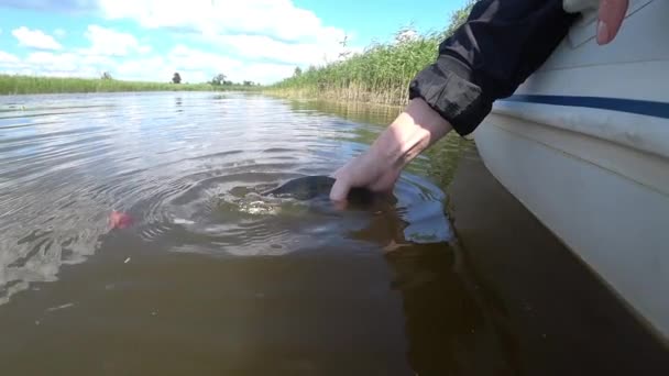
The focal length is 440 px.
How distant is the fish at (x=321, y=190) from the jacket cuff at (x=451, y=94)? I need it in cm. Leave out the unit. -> 29.6
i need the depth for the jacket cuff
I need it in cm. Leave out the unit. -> 63.2
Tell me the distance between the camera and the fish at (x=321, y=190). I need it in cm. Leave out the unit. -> 80.6
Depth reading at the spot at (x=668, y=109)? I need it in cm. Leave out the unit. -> 39.4
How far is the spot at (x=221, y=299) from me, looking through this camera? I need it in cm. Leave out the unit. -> 49.3
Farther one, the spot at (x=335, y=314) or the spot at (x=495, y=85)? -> spot at (x=495, y=85)
